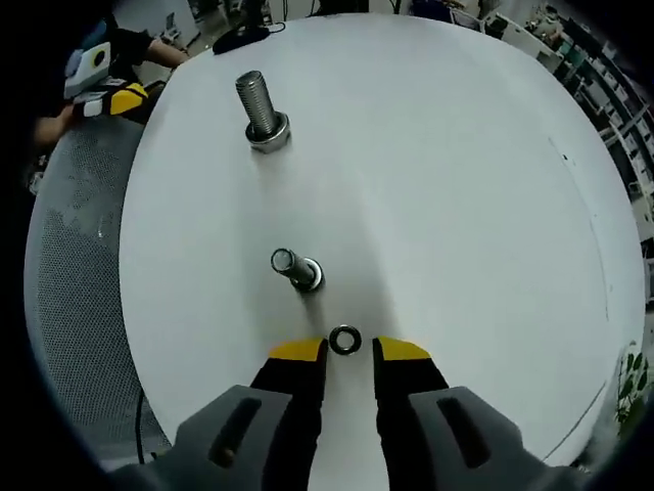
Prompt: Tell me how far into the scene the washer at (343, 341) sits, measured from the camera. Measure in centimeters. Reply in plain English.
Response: That's 12.2 cm.

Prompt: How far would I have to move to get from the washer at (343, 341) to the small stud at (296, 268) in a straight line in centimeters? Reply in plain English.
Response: About 6.5 cm apart.

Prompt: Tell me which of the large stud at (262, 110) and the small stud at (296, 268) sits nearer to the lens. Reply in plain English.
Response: The closer one is the small stud.

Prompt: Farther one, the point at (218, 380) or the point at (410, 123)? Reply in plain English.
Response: Looks like the point at (410, 123).

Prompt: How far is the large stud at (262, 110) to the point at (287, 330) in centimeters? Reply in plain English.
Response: 14.4 cm

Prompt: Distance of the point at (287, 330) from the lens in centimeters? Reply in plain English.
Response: Close to 12.4 cm.

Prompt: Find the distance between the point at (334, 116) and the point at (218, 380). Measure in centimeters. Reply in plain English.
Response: Approximately 23.1 cm.

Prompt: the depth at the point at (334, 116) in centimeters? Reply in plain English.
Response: The depth is 16.5 cm.

